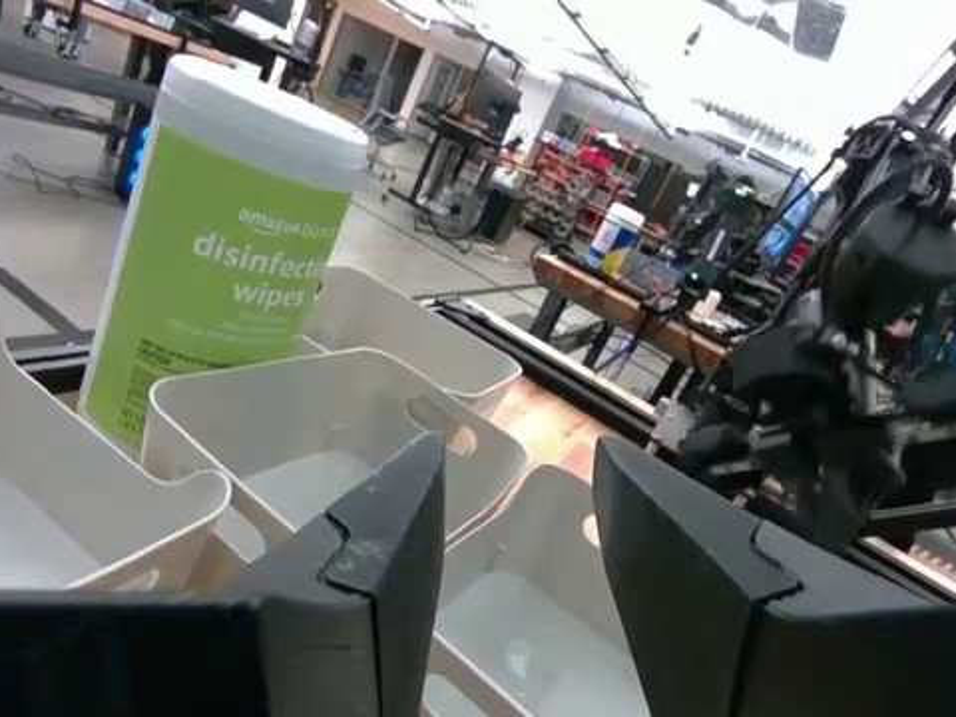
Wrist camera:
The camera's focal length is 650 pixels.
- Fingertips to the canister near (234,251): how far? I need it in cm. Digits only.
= 24.9
